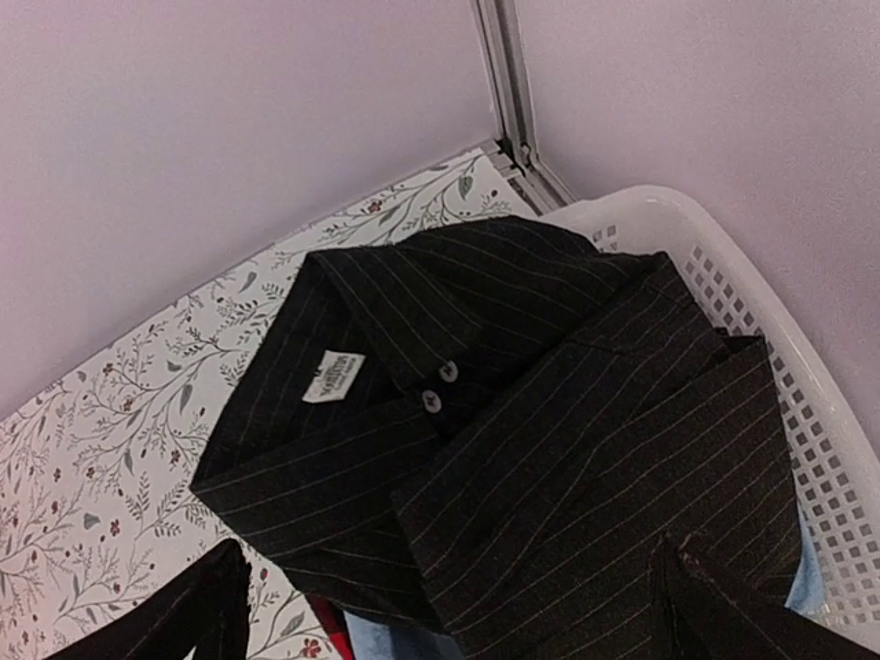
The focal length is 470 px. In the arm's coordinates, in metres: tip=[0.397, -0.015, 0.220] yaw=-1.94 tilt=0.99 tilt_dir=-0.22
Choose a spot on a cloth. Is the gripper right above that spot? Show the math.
Cloth: pixel (547, 411)
Going straight down, the gripper lands at: (497, 568)
Offset right in the picture ≈ 0.024 m
Offset up in the picture ≈ 0.067 m
Picture right, in the arm's axes = (cos(yaw), sin(yaw)) = (cos(-1.94), sin(-1.94)) = (-0.361, -0.933)
Picture up, in the arm's axes = (-sin(yaw), cos(yaw)) = (0.933, -0.361)
Move = offset right × picture right + offset up × picture up = 0.024 × (-0.361, -0.933) + 0.067 × (0.933, -0.361) = (0.054, -0.047) m
Goal = tip + move = (0.397, -0.015) + (0.054, -0.047) = (0.451, -0.062) m
Length of the move = √(0.054² + (-0.047)²) = 0.072 m
Lined up (within 0.02 m)? 0.072 ≥ 0.02, so no
